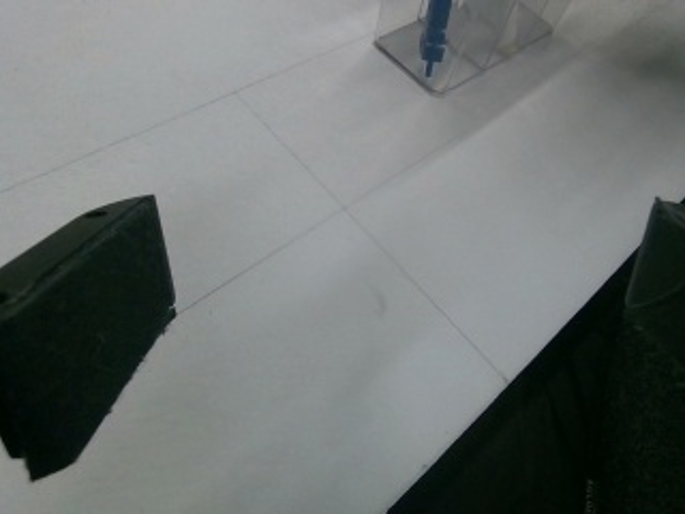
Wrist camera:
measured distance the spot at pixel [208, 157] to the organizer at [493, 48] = 18 centimetres
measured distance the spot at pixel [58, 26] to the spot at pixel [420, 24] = 20 centimetres
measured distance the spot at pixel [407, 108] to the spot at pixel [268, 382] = 17 centimetres
